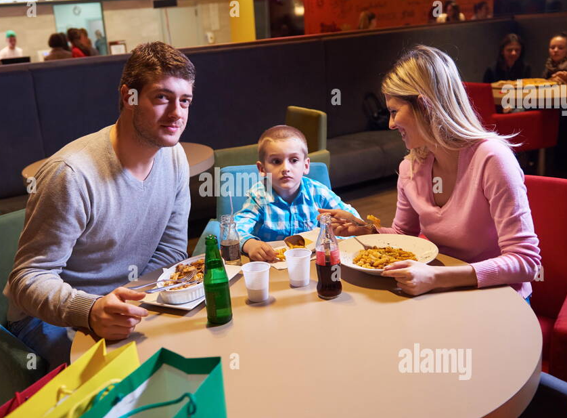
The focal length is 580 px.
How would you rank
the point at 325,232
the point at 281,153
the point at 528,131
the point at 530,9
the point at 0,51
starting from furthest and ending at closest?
the point at 0,51, the point at 530,9, the point at 528,131, the point at 281,153, the point at 325,232

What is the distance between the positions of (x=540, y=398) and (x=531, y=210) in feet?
2.56

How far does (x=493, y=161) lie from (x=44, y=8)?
1043 centimetres

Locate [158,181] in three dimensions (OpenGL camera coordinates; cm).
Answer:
(-41, 9, -188)

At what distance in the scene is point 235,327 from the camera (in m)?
1.40

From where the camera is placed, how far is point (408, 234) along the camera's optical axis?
79.1 inches

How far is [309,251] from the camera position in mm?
1645

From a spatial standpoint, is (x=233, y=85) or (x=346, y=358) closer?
(x=346, y=358)

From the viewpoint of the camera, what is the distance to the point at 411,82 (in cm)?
183

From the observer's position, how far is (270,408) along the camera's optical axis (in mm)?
1088

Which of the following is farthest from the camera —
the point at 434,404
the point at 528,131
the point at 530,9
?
the point at 530,9

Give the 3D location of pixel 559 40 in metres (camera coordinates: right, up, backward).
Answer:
(2.55, 1.56, -5.63)

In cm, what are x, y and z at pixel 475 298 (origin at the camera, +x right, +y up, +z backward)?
(48, -23, -151)

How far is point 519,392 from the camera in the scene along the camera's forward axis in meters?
1.12

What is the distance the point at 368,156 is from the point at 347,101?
2.97ft

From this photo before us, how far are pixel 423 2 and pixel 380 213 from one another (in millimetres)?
11680

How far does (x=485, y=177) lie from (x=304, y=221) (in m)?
0.80

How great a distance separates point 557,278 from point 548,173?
3728 mm

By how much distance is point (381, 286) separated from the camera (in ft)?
5.24

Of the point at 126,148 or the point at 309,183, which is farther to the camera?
the point at 309,183

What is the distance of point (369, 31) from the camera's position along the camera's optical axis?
244 inches

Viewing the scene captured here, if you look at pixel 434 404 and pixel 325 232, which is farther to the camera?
pixel 325 232

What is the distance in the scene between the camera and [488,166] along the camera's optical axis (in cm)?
172
